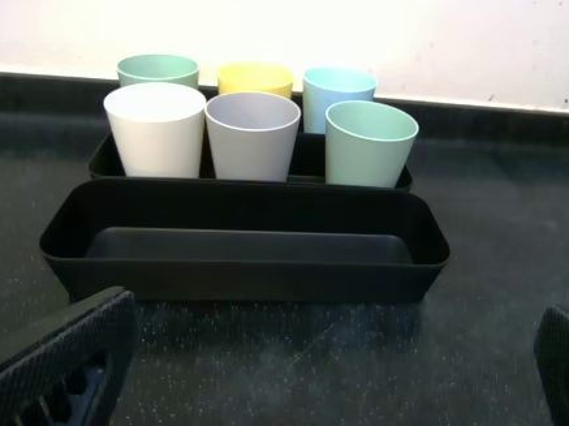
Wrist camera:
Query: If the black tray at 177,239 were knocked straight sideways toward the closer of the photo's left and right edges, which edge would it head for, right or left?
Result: left
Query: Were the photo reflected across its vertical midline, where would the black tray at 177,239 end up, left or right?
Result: right
